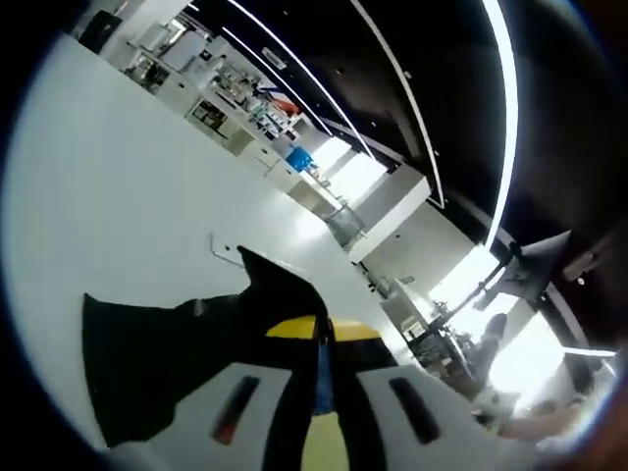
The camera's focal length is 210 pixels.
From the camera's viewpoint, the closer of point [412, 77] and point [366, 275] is point [412, 77].
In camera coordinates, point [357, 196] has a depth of 18.2 feet.
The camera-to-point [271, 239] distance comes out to 1.6 feet.
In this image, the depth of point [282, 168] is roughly 7.4 feet.
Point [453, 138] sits 8.0 feet from the camera.
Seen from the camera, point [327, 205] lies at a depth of 10.6 feet.
